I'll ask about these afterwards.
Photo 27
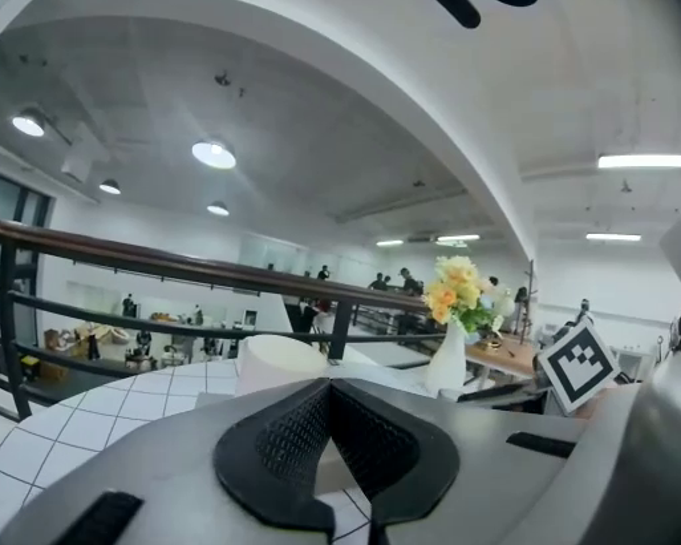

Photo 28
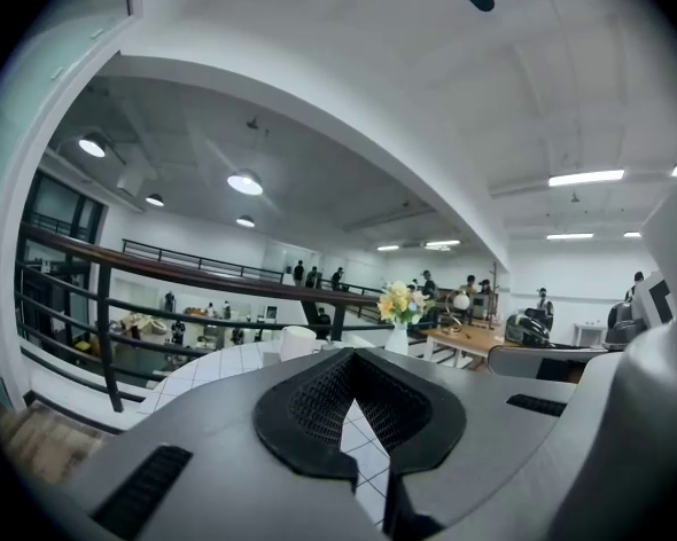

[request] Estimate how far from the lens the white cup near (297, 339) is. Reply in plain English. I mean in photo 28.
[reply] The photo places the white cup near (297, 339) at a depth of 0.42m.
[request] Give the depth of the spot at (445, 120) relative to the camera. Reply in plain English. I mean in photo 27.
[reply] The photo places the spot at (445, 120) at a depth of 1.18m.
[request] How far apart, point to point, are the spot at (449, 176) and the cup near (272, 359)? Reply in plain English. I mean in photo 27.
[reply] Taking depth into account, the spot at (449, 176) and the cup near (272, 359) are 4.17m apart.
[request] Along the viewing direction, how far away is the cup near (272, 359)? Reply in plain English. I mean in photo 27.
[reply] The depth of the cup near (272, 359) is 0.16m.
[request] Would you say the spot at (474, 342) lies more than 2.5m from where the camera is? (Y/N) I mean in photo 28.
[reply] N
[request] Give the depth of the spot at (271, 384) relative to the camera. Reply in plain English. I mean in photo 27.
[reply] The distance between the lens and the spot at (271, 384) is 0.15m.
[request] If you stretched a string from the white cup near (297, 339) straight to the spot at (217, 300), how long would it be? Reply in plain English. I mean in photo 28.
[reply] The distance from the white cup near (297, 339) to the spot at (217, 300) is 5.99m.
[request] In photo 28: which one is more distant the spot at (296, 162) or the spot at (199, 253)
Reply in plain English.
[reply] Of the spot at (296, 162) and the spot at (199, 253), the one farther from the camera is the spot at (199, 253).
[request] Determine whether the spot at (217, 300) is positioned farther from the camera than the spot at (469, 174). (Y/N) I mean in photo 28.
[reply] Y
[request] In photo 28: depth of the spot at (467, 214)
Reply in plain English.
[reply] The photo places the spot at (467, 214) at a depth of 2.00m.
